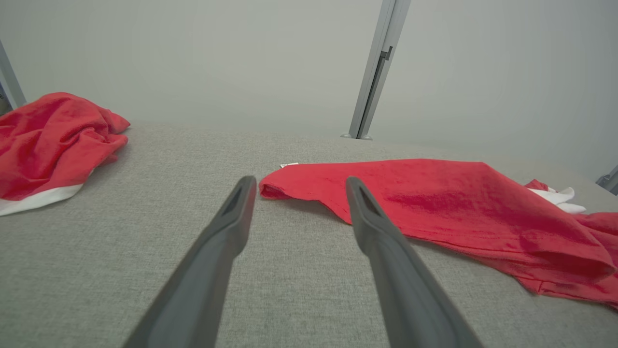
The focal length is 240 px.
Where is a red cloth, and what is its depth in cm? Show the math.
Pixel: (456, 206)
Edge pixels: (439, 244), (467, 162)
Span in the image = √((467 − 439)² + (244 − 162)²) = 87 px
True span ≈ 8.9 cm
Depth = focal length × true span / span in the image = 240 × 8.9 / 87 = 24.6 cm
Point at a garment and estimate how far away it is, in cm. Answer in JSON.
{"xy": [61, 139], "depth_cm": 24.7}
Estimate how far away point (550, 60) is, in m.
0.64
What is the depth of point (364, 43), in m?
0.62
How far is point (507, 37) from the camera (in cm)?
61.3
